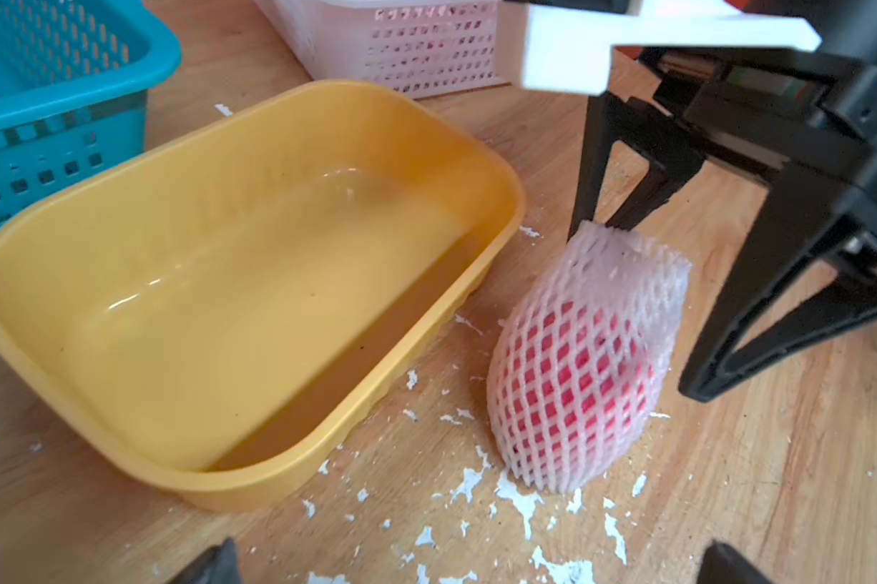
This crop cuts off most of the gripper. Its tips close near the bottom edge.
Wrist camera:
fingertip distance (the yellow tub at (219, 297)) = 229 mm.
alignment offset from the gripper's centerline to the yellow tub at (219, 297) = 140 mm left, 34 mm down.
